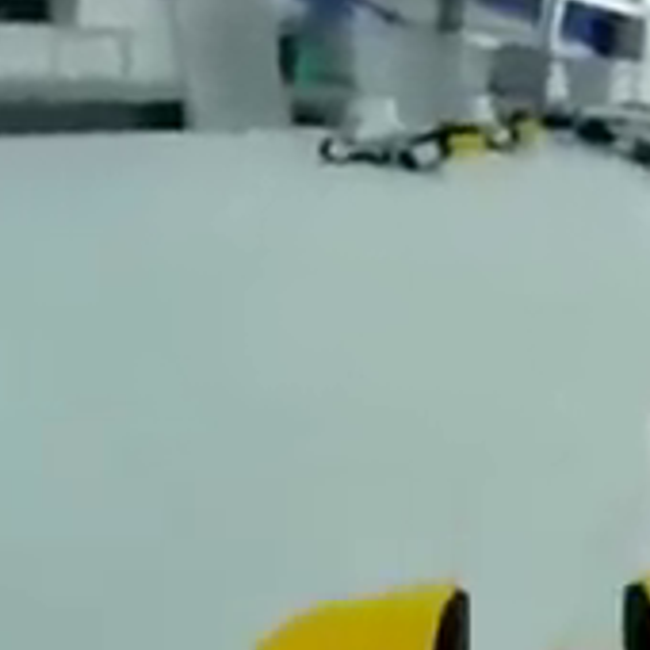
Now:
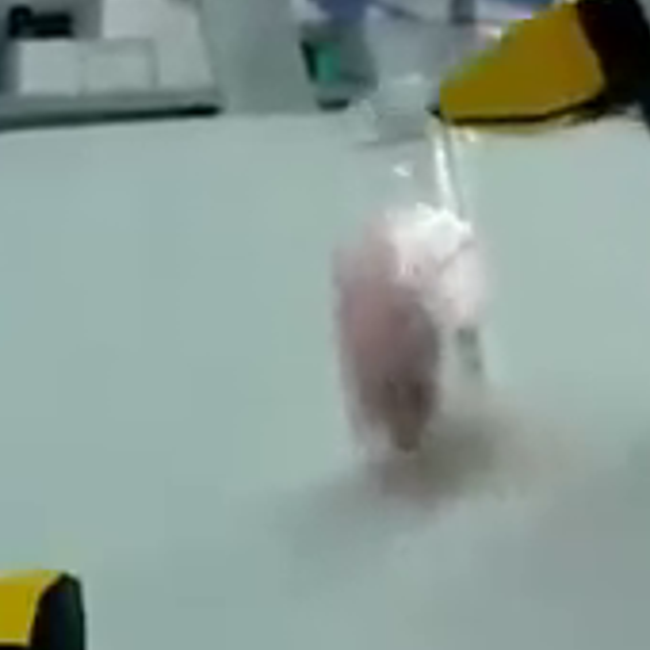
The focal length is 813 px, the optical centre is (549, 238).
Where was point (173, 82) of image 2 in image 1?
[145, 74]
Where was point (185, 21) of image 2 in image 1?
[162, 11]
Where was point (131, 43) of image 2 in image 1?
[106, 32]
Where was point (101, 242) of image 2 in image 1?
[16, 322]
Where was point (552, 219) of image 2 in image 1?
[518, 306]
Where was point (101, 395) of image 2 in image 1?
out of view
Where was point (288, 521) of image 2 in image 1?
out of view
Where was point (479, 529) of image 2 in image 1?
out of view
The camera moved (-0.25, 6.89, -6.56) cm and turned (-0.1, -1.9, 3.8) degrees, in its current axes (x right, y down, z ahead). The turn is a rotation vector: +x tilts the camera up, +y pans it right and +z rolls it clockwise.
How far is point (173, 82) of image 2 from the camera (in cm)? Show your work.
In image 1: (145, 74)
Lens distortion: too large to triangulate
Depth ~ 229.7 cm
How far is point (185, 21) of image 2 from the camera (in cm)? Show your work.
In image 1: (162, 11)
Lens distortion: too large to triangulate
Depth ~ 229.7 cm
